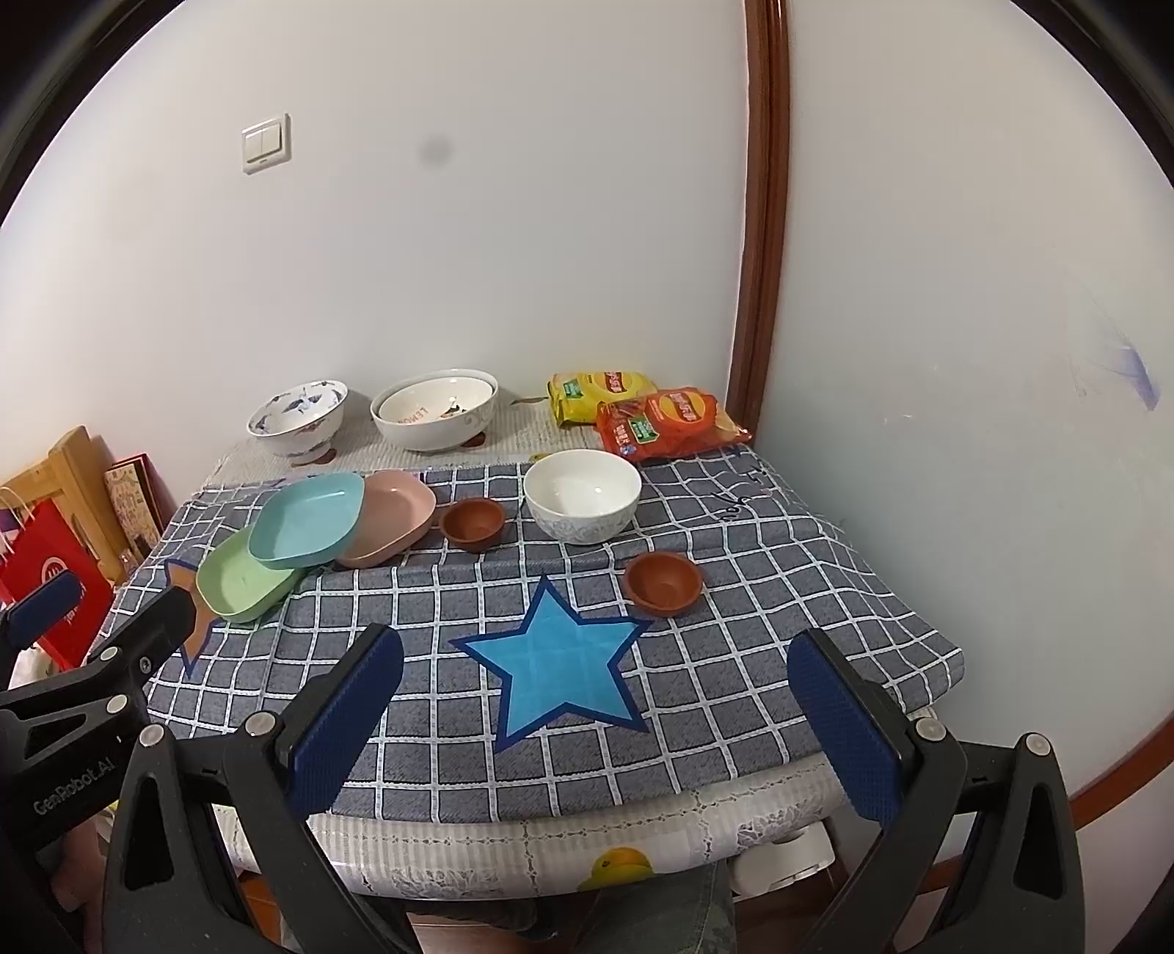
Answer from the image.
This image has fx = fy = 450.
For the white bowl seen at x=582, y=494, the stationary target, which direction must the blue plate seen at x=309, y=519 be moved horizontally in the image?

right

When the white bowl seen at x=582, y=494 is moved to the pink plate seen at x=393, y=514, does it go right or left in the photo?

left

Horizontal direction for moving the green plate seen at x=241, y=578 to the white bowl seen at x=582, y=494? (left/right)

right

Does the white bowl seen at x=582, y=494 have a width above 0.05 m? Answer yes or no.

yes

